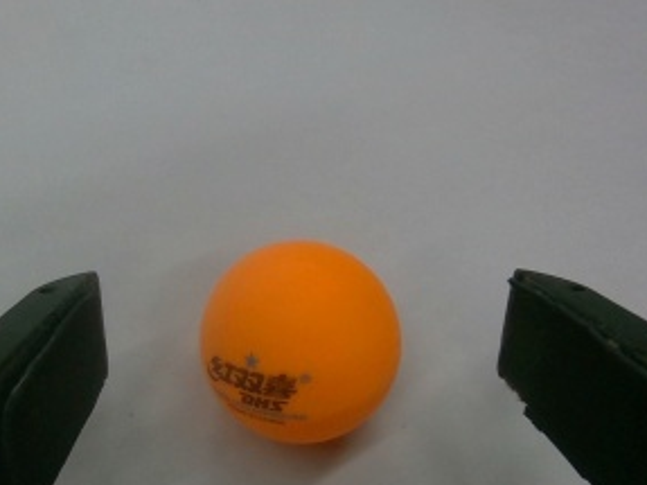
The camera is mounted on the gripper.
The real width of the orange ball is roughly 37 mm.
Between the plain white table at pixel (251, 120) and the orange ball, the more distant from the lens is the plain white table.
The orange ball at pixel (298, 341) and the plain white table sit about 102 mm from each other.
